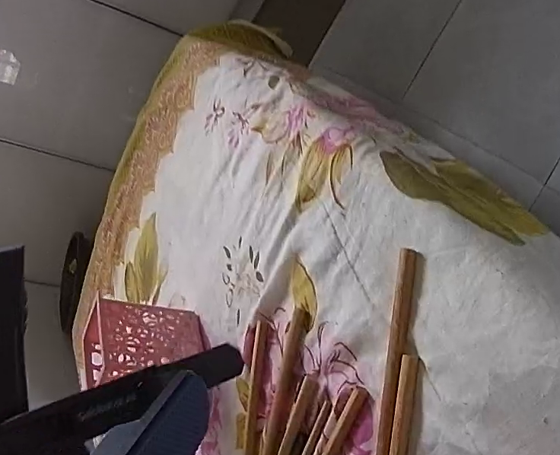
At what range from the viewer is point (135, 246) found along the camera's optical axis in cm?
62.5

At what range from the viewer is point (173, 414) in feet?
0.334

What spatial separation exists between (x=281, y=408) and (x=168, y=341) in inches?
5.56

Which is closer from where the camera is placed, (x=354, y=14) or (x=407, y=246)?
(x=407, y=246)

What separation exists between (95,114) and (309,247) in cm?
104.2

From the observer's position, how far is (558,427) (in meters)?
0.152

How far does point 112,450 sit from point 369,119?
353mm

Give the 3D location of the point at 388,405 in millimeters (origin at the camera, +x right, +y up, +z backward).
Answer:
(53, -92, -225)

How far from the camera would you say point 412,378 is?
219 millimetres

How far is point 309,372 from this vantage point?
29.0 centimetres

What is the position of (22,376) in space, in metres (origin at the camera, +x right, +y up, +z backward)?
(-0.124, -0.065, -0.188)

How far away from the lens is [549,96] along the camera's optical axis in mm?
501

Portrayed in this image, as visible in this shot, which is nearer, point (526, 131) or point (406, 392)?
point (406, 392)

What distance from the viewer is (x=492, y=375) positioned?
183 mm

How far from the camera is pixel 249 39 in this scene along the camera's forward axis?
70.0 centimetres

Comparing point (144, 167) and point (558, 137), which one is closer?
point (558, 137)

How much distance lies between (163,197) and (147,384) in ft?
1.310

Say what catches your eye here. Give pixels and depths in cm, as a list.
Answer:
- cloth [521, 352]: 17.4 cm
- holder [141, 341]: 38.4 cm
